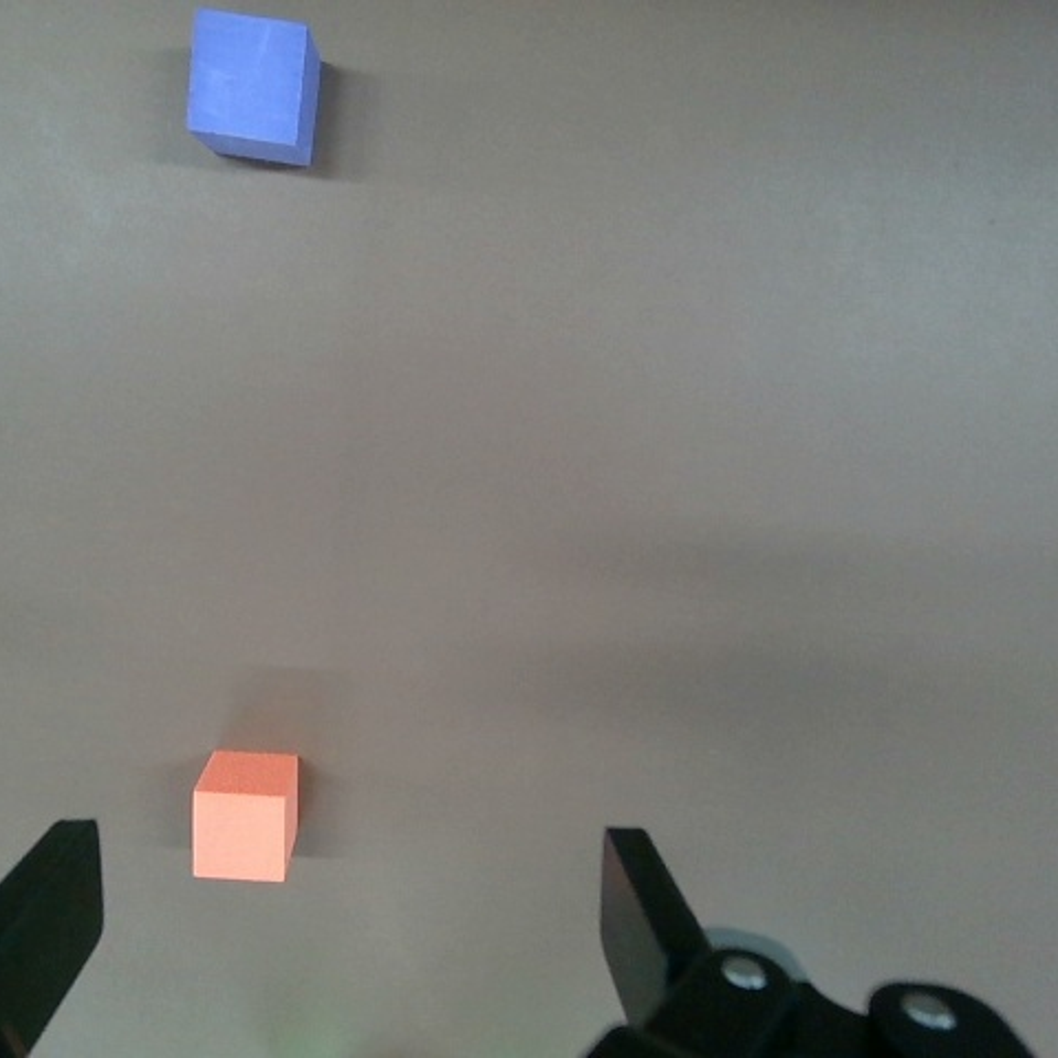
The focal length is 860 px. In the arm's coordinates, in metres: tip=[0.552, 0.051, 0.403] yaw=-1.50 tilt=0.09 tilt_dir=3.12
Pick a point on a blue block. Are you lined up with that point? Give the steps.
Blue block: at (256, 67)
Where the gripper would land: (397, 497)
Gap right in the picture ≈ -0.070 m
Gap up in the picture ≈ 0.241 m
Picture right, in the arm's axes = (cos(yaw), sin(yaw)) = (cos(-1.50), sin(-1.50)) = (0.071, -0.997)
Picture up, in the arm's axes = (-sin(yaw), cos(yaw)) = (0.997, 0.071)
Move = gap right * picture right + gap up * picture up = -0.070 * (0.071, -0.997) + 0.241 * (0.997, 0.071) = (0.235, 0.087) m
New position = tip + move = (0.552, 0.051) + (0.235, 0.087) = (0.787, 0.138) m
Length of the move = sqrt(0.235^2 + 0.087^2) = 0.251 m
Lined up (within 0.02 m)? 0.251 >= 0.02, so no
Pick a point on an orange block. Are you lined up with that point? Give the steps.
Orange block: at (245, 792)
Where the gripper would land: (397, 497)
Gap right in the picture ≈ -0.102 m
Gap up in the picture ≈ -0.187 m
Picture right, in the arm's axes = (cos(yaw), sin(yaw)) = (cos(-1.50), sin(-1.50)) = (0.071, -0.997)
Picture up, in the arm's axes = (-sin(yaw), cos(yaw)) = (0.997, 0.071)
Move = gap right * picture right + gap up * picture up = -0.102 * (0.071, -0.997) + (-0.187) * (0.997, 0.071) = (-0.194, 0.088) m
New position = tip + move = (0.552, 0.051) + (-0.194, 0.088) = (0.358, 0.139) m
Length of the move = sqrt((-0.194)^2 + 0.088^2) = 0.213 m
Lined up (within 0.02 m)? 0.213 >= 0.02, so no
